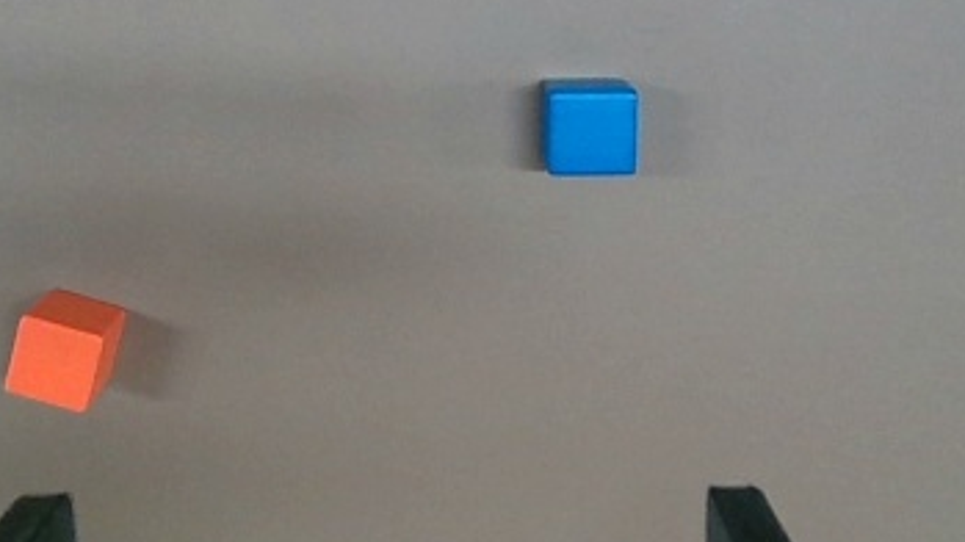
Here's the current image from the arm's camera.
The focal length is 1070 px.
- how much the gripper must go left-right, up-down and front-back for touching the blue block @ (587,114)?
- Right by 0.084 metres, up by 0.011 metres, forward by 0.438 metres
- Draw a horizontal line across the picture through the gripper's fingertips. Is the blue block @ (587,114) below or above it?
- Above
